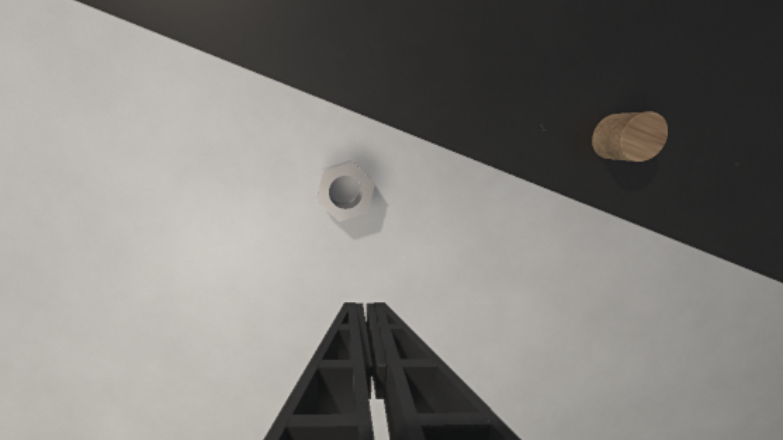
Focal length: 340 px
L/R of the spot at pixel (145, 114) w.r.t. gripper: left
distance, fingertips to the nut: 10.9 centimetres
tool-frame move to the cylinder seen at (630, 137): 16.3 centimetres to the right; 5.1 centimetres up; 10.4 centimetres forward
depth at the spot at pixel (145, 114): 20.5 centimetres
